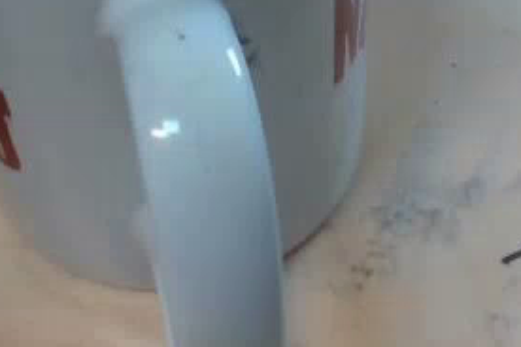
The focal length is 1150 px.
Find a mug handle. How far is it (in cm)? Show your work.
Pixel: (212, 229)
Endpoints: (146, 203), (270, 179)
Size in the image = √((270 - 146)² + (203 - 179)²) = 126 px
True size ≈ 1.7 cm
Distance from the camera = focal length · true size / size in the image = 1150 · 1.7 / 126 = 15.5 cm
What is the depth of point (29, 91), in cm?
18.5
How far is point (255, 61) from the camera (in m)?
0.18
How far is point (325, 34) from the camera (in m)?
0.19
